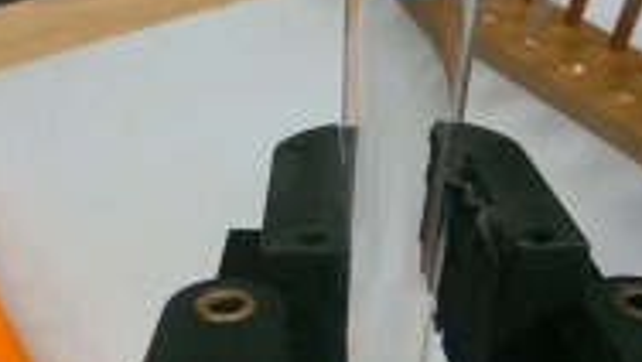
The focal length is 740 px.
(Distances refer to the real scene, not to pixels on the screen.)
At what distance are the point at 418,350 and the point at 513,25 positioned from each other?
35.4 cm

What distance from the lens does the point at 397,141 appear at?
0.077 m

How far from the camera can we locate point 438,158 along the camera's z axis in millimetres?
79

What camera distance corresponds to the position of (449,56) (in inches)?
2.82

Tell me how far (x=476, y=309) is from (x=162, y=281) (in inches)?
8.51

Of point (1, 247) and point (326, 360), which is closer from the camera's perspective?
point (326, 360)

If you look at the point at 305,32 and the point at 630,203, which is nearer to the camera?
the point at 630,203

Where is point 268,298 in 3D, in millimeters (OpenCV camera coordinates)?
(-5, 11, 73)

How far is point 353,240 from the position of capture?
0.275 ft

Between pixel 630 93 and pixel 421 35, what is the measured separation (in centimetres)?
34.2

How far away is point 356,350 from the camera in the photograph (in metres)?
0.091

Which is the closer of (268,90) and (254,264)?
(254,264)

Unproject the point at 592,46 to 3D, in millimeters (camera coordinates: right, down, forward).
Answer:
(150, -75, 407)

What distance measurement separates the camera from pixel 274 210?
0.085 metres

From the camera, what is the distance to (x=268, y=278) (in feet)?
0.258

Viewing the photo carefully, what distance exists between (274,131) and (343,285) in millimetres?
279

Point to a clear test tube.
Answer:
(401, 216)

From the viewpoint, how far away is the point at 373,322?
0.291 feet
